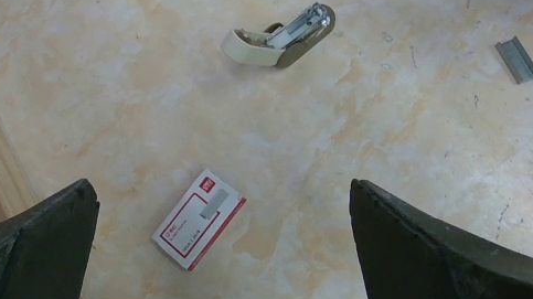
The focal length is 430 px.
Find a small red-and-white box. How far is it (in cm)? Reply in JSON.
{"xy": [211, 202], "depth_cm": 32.4}
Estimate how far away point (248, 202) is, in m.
0.330
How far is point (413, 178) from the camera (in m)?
0.310
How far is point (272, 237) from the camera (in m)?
0.319
